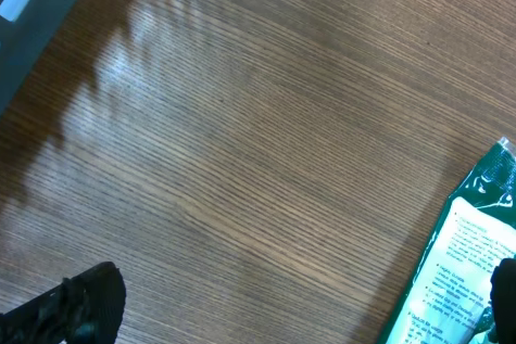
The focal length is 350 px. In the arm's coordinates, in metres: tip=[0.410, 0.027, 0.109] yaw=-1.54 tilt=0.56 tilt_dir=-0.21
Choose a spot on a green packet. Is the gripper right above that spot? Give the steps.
Green packet: at (514, 216)
Spot straight below the gripper: (277, 229)
Error right in the image ≈ 0.153 m
Error up in the image ≈ 0.007 m
Image right, in the arm's axes = (cos(yaw), sin(yaw)) = (cos(-1.54), sin(-1.54)) = (0.031, -1.000)
Image up, in the arm's axes = (-sin(yaw), cos(yaw)) = (1.000, 0.031)
Move = error right × image right + error up × image up = 0.153 × (0.031, -1.000) + 0.007 × (1.000, 0.031) = (0.012, -0.153) m
New position = tip + move = (0.410, 0.027) + (0.012, -0.153) = (0.422, -0.126) m
Distance to move = √(0.012² + (-0.153)²) = 0.153 m
Lined up (within 0.02 m)? 0.153 ≥ 0.02, so no
